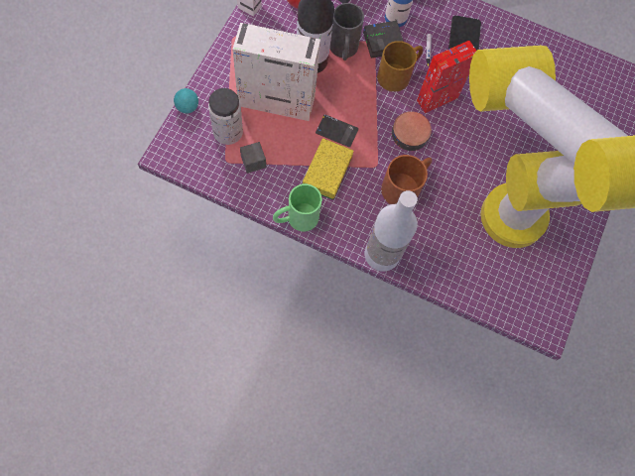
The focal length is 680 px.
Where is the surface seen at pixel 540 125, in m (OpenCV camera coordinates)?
(0.365, -0.185, 1.122)

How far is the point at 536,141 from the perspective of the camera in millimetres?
1562

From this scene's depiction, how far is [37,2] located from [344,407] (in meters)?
1.824

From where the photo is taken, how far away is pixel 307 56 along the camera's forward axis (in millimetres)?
1344

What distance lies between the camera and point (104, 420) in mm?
2035

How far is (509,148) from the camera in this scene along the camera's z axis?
1.552 m

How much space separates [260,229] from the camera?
2.267m

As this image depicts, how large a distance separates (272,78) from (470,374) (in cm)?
120.1

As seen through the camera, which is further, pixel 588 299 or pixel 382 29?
pixel 588 299

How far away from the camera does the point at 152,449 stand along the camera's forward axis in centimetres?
201.6

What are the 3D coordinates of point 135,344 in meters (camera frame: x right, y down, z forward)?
(-0.563, 0.330, 2.116)

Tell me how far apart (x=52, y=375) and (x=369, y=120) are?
49.56 inches

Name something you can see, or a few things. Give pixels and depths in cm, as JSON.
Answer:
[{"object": "box", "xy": [381, 37], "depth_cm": 159.6}, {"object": "ball", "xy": [186, 100], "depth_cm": 148.6}, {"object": "cube", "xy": [253, 157], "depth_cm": 145.6}, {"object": "jar", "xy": [225, 116], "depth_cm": 139.4}]

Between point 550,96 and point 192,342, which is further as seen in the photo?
point 192,342

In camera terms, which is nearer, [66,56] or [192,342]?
[192,342]

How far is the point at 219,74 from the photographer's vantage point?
157.2 cm

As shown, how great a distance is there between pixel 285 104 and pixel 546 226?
0.619 meters

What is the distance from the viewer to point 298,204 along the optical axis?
1.471 metres
